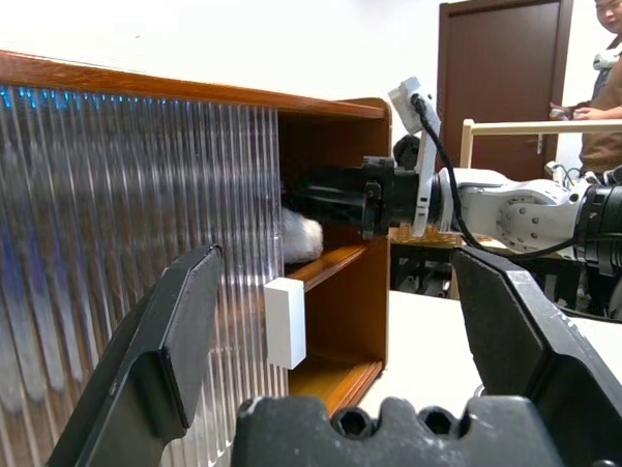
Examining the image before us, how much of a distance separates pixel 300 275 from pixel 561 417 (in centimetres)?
27.2

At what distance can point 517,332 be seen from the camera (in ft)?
0.251

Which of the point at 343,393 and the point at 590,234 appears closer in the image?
the point at 590,234

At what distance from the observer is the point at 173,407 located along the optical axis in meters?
0.074

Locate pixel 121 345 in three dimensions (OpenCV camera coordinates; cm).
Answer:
(-3.2, 1.9, 6.9)

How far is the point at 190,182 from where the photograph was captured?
0.741 ft

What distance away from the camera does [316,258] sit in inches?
15.30

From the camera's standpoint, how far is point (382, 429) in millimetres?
60

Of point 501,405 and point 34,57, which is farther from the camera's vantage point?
point 34,57

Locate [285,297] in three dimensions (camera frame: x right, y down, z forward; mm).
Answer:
(-18, 45, 286)

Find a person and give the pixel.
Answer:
(612,82)

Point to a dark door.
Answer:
(503,82)

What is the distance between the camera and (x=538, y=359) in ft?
0.228

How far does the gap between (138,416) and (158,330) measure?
14mm

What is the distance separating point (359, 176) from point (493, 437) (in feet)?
1.042

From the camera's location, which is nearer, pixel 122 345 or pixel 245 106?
pixel 122 345

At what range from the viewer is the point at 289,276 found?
0.333 m

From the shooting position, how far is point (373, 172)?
14.17 inches

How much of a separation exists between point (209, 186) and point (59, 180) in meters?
0.086
